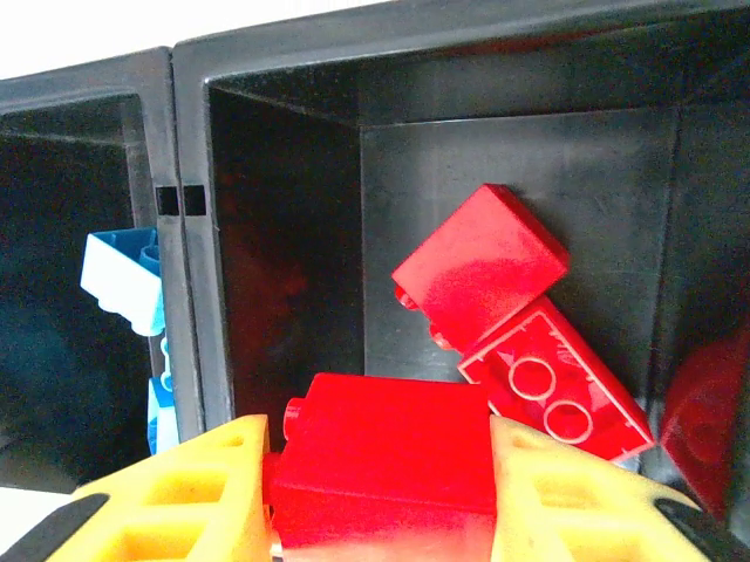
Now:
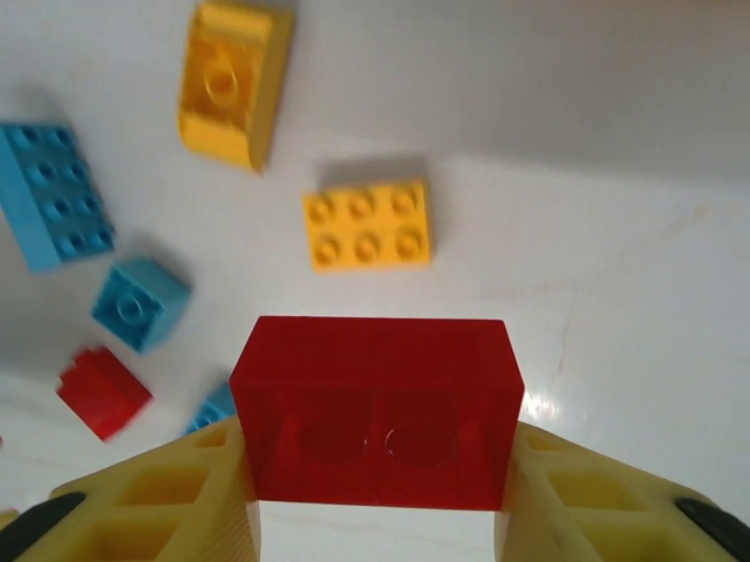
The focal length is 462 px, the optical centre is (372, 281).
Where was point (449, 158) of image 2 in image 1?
out of view
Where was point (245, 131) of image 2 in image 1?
out of view
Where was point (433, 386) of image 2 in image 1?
moved
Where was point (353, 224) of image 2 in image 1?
out of view
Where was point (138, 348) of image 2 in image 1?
out of view
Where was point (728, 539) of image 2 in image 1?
on the gripper
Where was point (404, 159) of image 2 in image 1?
out of view
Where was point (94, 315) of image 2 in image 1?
out of view
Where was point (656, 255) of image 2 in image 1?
out of view
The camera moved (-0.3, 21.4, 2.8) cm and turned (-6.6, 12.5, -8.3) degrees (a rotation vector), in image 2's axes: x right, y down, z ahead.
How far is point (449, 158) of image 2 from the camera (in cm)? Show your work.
In image 1: out of view, so can't triangulate
Depth ~ 18.0 cm
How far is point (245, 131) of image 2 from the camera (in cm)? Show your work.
In image 1: out of view, so can't triangulate
Depth ~ 17.2 cm
